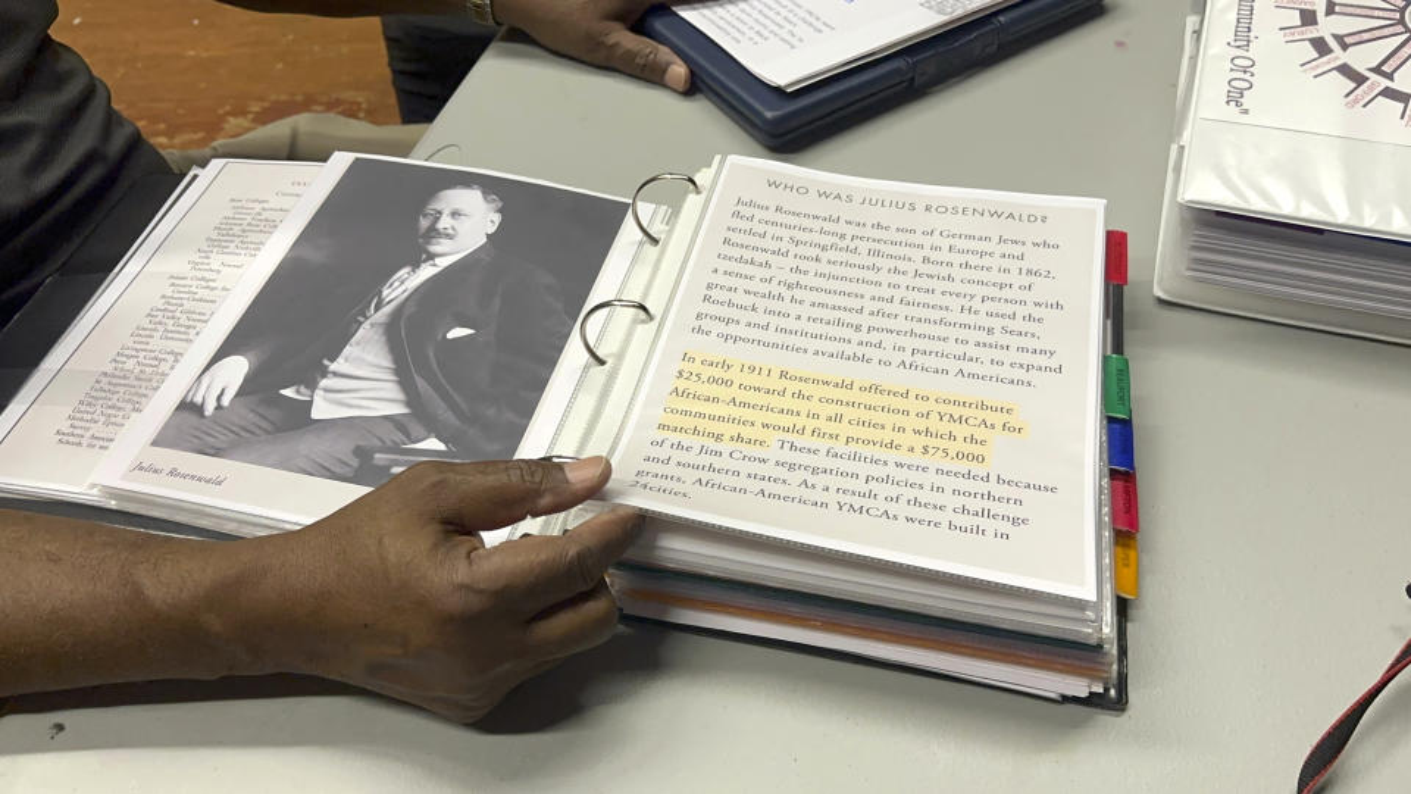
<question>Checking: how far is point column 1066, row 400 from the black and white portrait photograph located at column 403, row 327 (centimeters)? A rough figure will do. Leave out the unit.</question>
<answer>31</answer>
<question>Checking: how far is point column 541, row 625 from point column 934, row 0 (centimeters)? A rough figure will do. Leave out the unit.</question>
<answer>47</answer>
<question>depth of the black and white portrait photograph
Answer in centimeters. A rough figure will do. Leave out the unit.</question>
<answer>68</answer>
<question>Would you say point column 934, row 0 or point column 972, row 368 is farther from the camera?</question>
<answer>point column 934, row 0</answer>
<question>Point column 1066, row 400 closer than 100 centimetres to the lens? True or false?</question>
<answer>True</answer>
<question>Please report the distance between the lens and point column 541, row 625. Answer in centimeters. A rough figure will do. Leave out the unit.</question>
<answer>56</answer>
